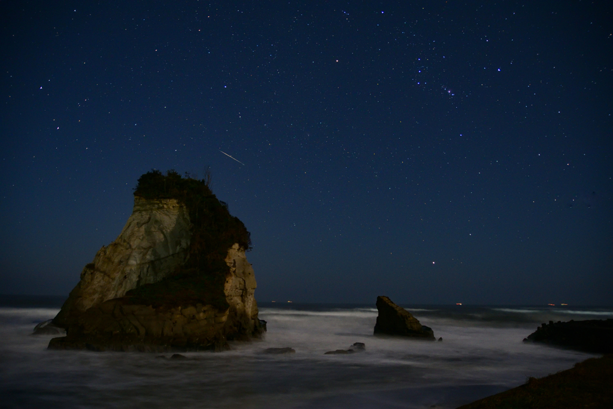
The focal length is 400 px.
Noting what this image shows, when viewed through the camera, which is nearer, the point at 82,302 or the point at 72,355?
the point at 72,355

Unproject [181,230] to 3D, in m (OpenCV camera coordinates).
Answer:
(-6.81, 1.44, 21.72)

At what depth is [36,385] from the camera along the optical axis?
11.6 metres

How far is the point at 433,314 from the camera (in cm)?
7831

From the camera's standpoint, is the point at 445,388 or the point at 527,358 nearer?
the point at 445,388

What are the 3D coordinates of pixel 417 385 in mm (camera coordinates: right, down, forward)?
(3422, 5589, 12258)

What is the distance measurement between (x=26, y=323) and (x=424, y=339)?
34179 millimetres

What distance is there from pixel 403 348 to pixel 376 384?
907 cm

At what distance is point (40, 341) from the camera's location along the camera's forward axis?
1962 cm

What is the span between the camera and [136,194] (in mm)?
22000

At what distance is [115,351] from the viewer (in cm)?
1568

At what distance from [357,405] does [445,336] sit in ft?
81.4

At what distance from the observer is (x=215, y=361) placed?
49.2 feet

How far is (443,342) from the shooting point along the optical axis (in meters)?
25.4

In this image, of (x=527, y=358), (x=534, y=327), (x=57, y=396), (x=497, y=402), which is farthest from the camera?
(x=534, y=327)

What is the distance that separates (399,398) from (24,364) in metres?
13.2

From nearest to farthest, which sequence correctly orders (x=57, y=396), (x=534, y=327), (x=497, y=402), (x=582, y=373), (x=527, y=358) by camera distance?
(x=497, y=402)
(x=582, y=373)
(x=57, y=396)
(x=527, y=358)
(x=534, y=327)

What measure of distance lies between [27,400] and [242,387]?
17.9 feet

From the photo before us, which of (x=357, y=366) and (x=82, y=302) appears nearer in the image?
(x=357, y=366)

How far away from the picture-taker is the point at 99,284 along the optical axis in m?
20.7

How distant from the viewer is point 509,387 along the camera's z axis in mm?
12195

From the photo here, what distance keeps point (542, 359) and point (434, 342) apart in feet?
23.2

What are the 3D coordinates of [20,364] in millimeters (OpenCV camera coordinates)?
(-10256, 5756, 14273)
